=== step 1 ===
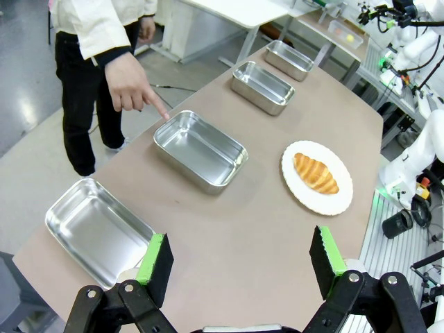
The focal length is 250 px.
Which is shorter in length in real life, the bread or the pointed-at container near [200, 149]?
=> bread
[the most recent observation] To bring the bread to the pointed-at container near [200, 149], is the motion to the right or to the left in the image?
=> left
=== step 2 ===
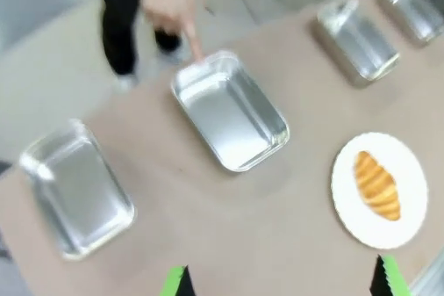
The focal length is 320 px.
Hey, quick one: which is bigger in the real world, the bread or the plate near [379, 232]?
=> plate
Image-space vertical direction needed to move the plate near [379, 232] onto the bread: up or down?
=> up
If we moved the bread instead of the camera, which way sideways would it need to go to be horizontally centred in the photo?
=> left
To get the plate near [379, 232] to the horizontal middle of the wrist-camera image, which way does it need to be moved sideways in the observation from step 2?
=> left
